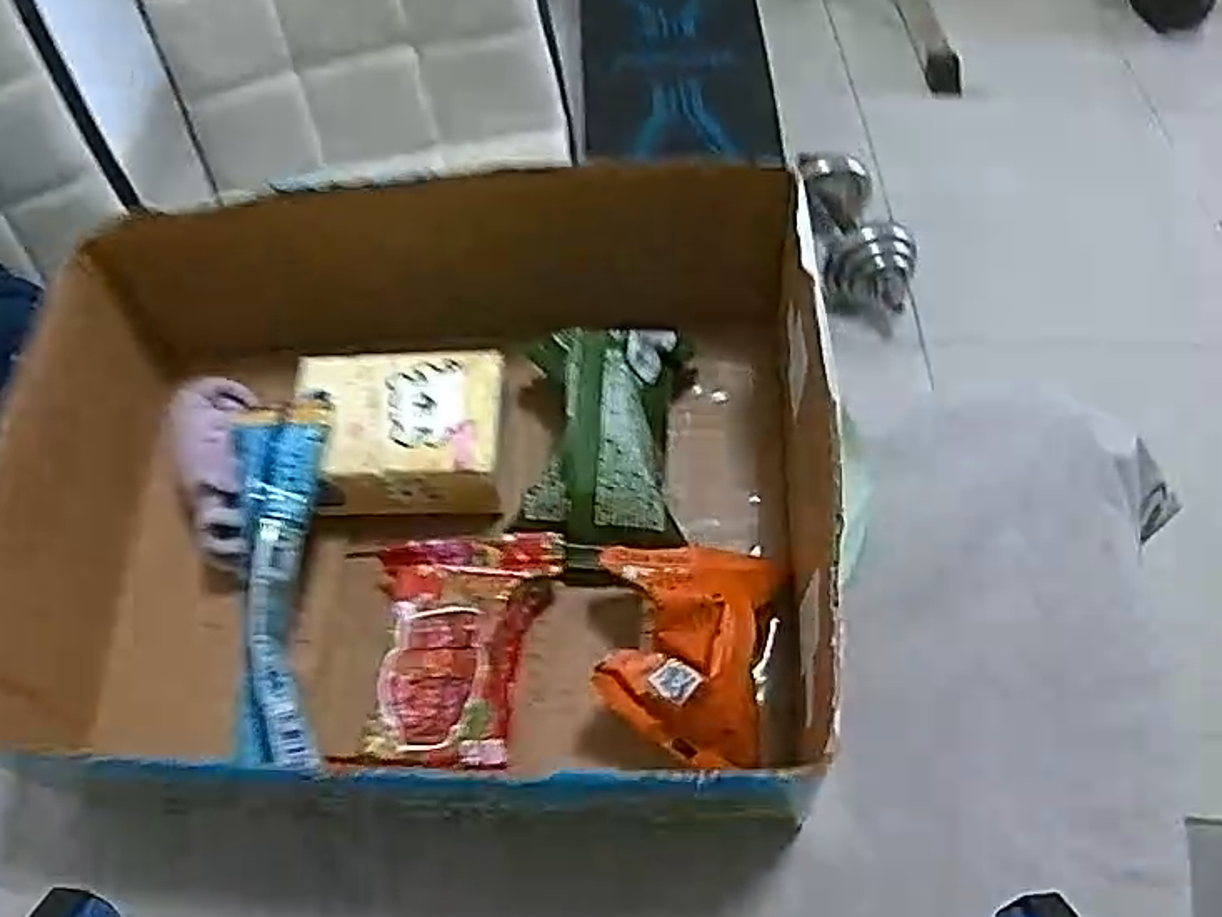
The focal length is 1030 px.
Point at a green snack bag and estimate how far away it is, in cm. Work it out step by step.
Pixel: (602, 486)
Edge pixels: (599, 545), (611, 330)
Size in the image = √((611 − 599)² + (545 − 330)²) = 215 px
Physical size ≈ 9.1 cm
Depth = focal length × physical size / size in the image = 1030 × 9.1 / 215 = 43.6 cm
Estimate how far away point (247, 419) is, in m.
0.43
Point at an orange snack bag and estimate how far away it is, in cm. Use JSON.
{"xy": [686, 687], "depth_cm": 36.4}
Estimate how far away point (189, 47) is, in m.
0.89
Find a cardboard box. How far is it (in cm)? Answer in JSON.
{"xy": [92, 651], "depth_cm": 45.1}
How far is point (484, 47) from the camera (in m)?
0.92
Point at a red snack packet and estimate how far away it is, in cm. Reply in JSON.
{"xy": [462, 606], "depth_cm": 41.3}
